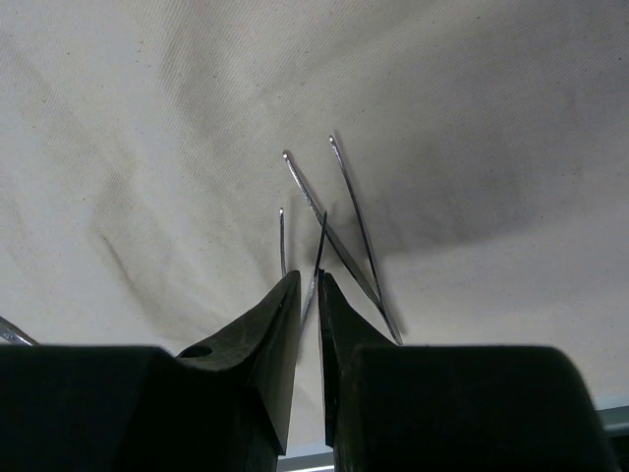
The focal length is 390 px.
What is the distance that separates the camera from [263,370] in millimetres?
74

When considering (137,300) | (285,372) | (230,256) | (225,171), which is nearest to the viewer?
(285,372)

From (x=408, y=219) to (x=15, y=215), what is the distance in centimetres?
16.3

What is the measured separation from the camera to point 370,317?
0.173 metres

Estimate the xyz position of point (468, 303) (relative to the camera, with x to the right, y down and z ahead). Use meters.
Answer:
(0.061, 0.029, 0.161)

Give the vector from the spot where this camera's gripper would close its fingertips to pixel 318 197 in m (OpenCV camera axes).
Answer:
(0.004, -0.032, -0.010)

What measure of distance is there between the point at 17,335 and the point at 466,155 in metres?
0.249

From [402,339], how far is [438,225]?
65 millimetres

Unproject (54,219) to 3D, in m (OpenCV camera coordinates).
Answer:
(-0.112, -0.006, 0.161)

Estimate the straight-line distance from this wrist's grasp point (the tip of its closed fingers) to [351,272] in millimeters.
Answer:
20

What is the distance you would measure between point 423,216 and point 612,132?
61 mm

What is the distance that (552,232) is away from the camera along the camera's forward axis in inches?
5.39

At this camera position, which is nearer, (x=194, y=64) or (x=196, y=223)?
(x=194, y=64)

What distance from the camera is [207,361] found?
0.069m

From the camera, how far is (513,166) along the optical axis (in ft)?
0.408

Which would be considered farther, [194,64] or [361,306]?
[361,306]

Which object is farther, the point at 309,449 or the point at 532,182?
the point at 309,449

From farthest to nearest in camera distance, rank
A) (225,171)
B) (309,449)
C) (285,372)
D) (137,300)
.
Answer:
1. (309,449)
2. (137,300)
3. (225,171)
4. (285,372)

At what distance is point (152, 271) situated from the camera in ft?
0.564

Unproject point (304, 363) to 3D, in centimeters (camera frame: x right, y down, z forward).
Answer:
(-0.9, 6.6, 19.8)

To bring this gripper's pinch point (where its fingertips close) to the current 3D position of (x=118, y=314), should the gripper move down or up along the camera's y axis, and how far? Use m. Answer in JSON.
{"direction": "down", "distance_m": 0.022}

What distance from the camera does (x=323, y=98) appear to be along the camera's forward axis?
11.9 cm

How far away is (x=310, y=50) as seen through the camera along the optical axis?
11.1cm

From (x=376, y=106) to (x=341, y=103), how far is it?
11mm

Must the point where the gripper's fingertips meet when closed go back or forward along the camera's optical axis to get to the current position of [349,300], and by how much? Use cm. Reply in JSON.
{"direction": "forward", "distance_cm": 1.9}

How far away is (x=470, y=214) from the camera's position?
137 mm

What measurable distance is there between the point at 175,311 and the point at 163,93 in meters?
0.105
